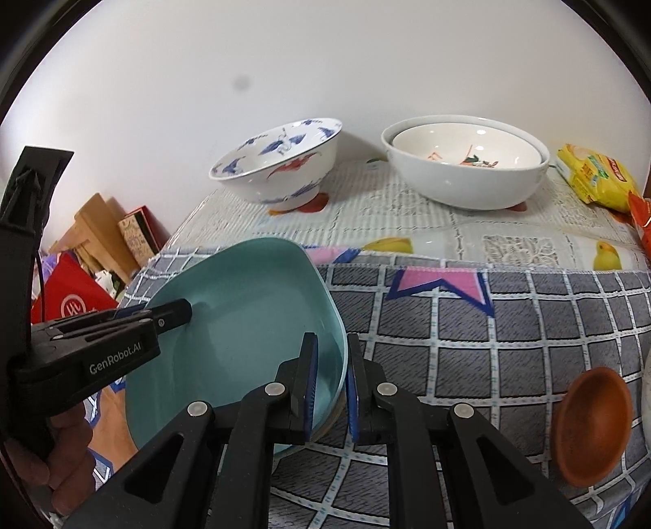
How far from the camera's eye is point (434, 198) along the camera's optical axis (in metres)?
0.224

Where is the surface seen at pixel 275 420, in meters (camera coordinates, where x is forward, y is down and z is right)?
(0.065, 0.043, -0.017)

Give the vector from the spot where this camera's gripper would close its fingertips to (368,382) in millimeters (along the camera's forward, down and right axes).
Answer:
(-48, 0, 12)

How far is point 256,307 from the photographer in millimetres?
162

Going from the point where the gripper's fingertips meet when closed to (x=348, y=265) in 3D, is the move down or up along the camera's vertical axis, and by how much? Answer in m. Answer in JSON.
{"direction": "up", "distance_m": 0.046}

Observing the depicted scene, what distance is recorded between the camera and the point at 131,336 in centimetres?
8.1

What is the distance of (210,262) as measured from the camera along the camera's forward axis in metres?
0.165

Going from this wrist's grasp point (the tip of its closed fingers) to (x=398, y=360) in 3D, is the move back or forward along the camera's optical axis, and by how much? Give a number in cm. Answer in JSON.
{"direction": "forward", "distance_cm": 2.1}

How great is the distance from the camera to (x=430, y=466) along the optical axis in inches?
1.71

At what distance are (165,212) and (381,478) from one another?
71.3cm

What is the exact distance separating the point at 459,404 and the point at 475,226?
0.189m

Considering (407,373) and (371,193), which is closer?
(407,373)

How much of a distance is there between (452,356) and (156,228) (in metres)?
0.774

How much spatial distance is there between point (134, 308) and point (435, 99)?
424 mm

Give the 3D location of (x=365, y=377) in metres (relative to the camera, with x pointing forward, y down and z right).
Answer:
(0.084, 0.035, 0.012)

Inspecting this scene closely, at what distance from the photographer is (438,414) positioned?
6.6 cm

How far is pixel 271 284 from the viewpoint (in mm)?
166

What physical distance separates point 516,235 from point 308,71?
1.143 feet

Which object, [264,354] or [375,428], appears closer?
[375,428]

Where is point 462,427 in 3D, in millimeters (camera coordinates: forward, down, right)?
(55, 43, 38)

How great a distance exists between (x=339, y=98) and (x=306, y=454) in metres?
0.416

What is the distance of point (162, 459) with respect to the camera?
42mm

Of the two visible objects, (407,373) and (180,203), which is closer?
(407,373)

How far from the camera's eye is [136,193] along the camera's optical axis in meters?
0.519

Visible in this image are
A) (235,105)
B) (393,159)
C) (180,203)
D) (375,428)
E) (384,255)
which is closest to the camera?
(375,428)

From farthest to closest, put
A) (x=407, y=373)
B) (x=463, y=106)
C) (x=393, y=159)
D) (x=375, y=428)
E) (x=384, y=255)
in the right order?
(x=463, y=106) > (x=393, y=159) > (x=384, y=255) > (x=407, y=373) > (x=375, y=428)

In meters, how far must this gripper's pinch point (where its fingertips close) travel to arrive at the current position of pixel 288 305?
0.042
